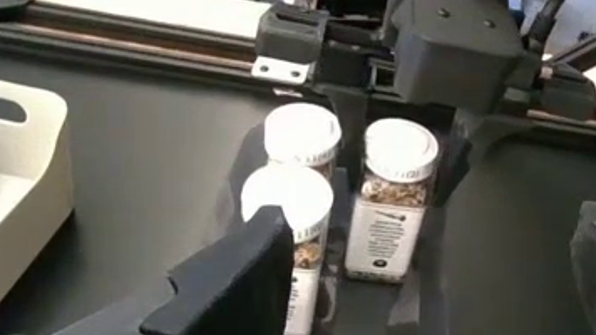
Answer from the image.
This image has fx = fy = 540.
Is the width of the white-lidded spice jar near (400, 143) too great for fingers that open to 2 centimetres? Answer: Yes.
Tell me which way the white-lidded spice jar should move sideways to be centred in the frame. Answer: Left.
